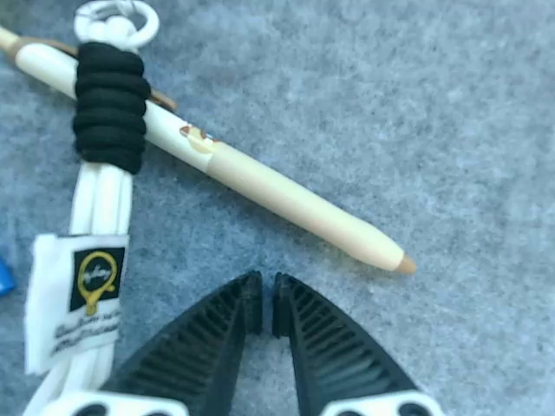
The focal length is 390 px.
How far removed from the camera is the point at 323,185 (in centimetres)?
12.1

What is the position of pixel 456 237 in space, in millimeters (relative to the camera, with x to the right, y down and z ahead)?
(52, 9, 121)

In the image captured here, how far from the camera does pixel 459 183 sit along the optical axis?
0.396 ft

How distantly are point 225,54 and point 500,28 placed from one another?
8.5 cm

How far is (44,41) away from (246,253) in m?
0.087

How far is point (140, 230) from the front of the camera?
12.2cm

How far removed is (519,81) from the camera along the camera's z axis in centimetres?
12.1

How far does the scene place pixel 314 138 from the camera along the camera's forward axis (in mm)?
121

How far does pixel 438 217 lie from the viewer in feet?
0.396

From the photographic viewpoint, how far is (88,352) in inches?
3.74

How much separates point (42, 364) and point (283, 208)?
0.067 m

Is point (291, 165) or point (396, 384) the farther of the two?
point (291, 165)

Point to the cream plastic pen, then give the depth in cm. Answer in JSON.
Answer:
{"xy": [261, 185], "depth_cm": 11.3}

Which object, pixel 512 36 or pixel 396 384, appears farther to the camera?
pixel 512 36

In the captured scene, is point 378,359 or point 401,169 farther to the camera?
point 401,169

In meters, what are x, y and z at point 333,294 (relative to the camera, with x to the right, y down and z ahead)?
(0.014, 0.027, 0.121)

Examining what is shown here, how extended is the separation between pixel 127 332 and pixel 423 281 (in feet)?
0.305

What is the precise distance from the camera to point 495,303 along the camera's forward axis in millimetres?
121
